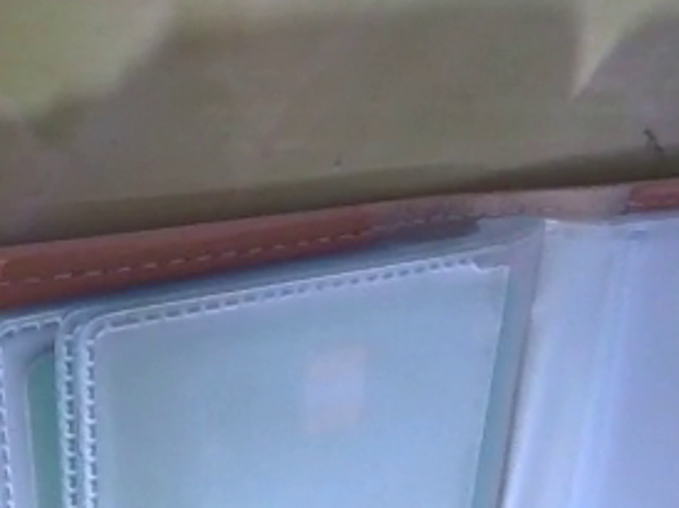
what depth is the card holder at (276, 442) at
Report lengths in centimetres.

11 cm.

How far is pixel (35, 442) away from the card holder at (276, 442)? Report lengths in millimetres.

27 mm.

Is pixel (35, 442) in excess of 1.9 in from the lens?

Yes.

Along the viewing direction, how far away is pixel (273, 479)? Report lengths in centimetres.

11 cm.

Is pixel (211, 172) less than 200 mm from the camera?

Yes.

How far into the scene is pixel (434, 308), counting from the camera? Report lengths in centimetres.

11 cm.

